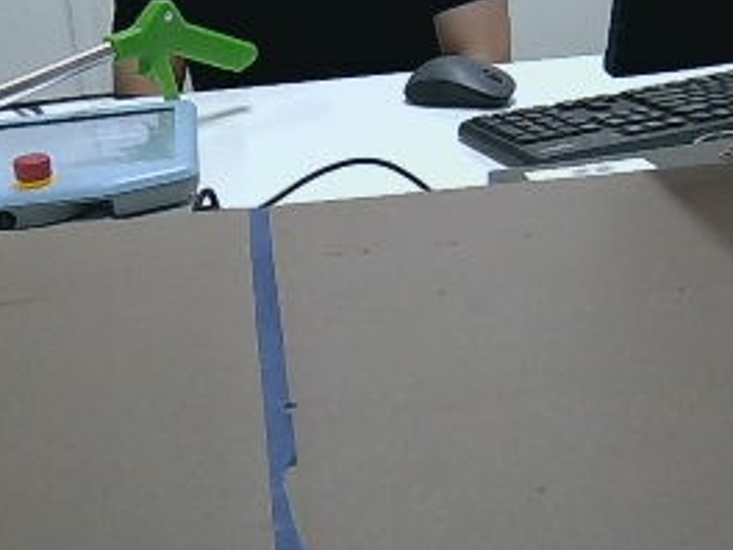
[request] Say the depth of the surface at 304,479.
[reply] 16.7 inches
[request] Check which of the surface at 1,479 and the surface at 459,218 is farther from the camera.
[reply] The surface at 459,218
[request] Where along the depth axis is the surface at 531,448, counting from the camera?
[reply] 17.1 inches
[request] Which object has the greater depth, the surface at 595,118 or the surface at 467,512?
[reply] The surface at 595,118
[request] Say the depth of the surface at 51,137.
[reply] 43.3 inches
